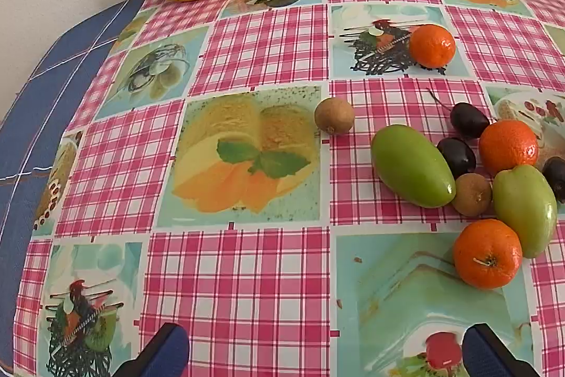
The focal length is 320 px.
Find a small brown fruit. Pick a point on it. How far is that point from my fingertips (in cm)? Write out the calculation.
Where the fingertips would meet: pixel (323, 317), depth ≈ 13.1 cm
Small brown fruit: pixel (332, 115), depth ≈ 19.5 cm
Ahead = object depth − fingertip depth = 19.5 − 13.1 = 6.4 cm
Right of the fingertips ≈ 0.6 cm
Down from the fingertips ≈ -11.0 cm
Distance = √(ahead² + right² + down²) = √(6.4² + 0.6² + (-11.0)²) = 12.7 cm
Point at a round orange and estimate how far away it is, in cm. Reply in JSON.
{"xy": [487, 248], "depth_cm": 14.6}
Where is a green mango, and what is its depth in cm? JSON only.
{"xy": [522, 196], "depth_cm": 14.7}
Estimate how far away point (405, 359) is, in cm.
15.8
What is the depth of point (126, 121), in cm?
24.8
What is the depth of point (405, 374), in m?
0.15
